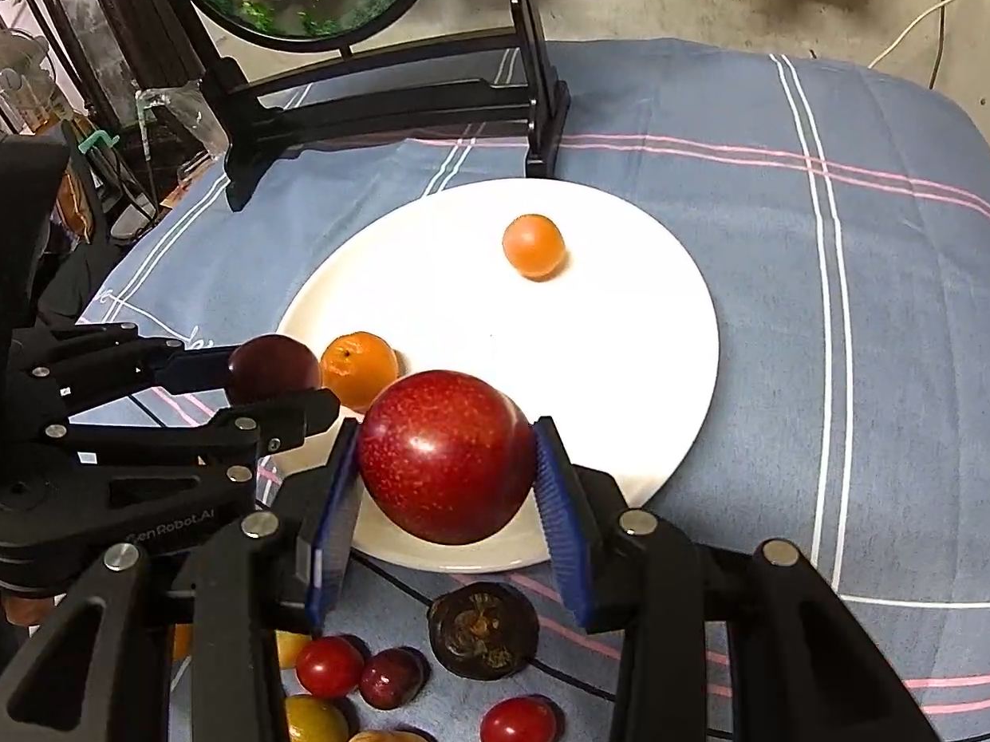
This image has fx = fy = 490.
depth of the bright red plum located at column 447, row 452
Reply in plain English.
Answer: 0.096m, roughly.
need width of the bright red plum located at column 447, row 452
Reply in plain English.
Answer: The bright red plum located at column 447, row 452: about 0.041m.
